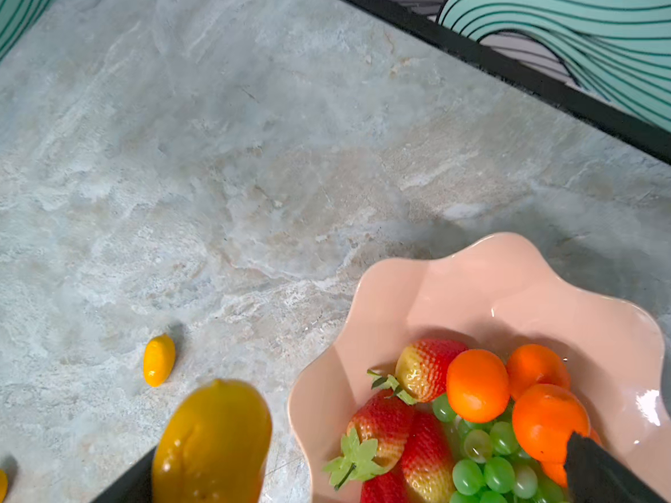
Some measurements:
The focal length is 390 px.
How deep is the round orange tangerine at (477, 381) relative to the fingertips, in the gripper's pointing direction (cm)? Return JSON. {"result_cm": 11.8}
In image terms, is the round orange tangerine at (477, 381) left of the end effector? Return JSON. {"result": false}
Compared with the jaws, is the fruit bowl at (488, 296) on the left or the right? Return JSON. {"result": "right"}
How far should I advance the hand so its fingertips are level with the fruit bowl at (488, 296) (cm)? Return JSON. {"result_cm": 17.7}
